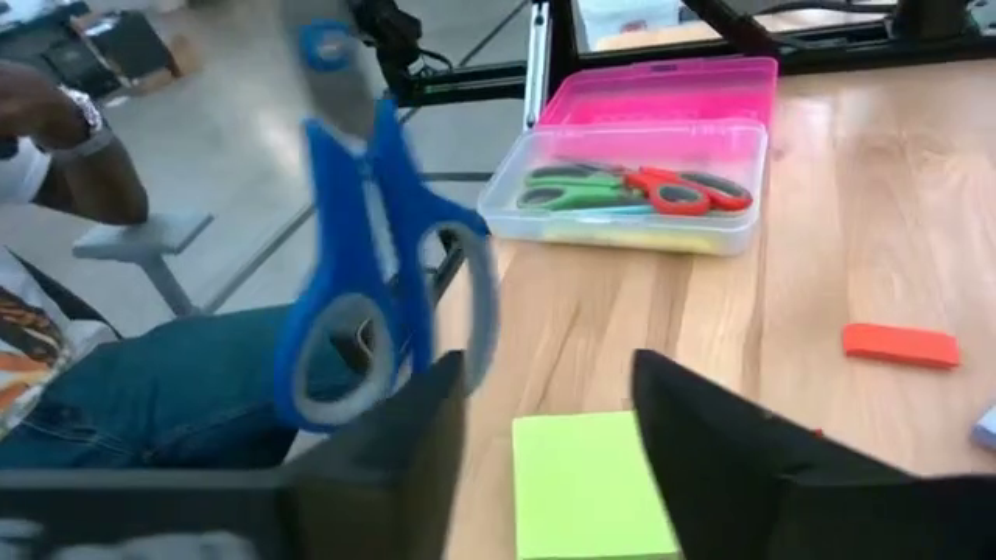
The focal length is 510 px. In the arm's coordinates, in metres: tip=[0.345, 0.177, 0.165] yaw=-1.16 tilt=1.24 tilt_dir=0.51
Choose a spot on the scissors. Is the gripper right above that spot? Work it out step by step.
Scissors: pixel (358, 266)
Spot straight below the gripper: below the image
Gap right in the image ~ -0.048 m
Gap up in the image ~ 0.040 m
Image right, in the arm's axes = (cos(yaw), sin(yaw)) = (cos(-1.16), sin(-1.16)) = (0.399, -0.917)
Image up, in the arm's axes = (-sin(yaw), cos(yaw)) = (0.917, 0.399)
Move = gap right * image right + gap up * image up = -0.048 * (0.399, -0.917) + 0.040 * (0.917, 0.399) = (0.018, 0.060) m
Target = tip + move = (0.345, 0.177) + (0.018, 0.060) = (0.363, 0.237) m
Distance to move = sqrt(0.018**2 + 0.060**2) = 0.063 m
Lined up (within 0.02 m)? 0.063 >= 0.02, so no
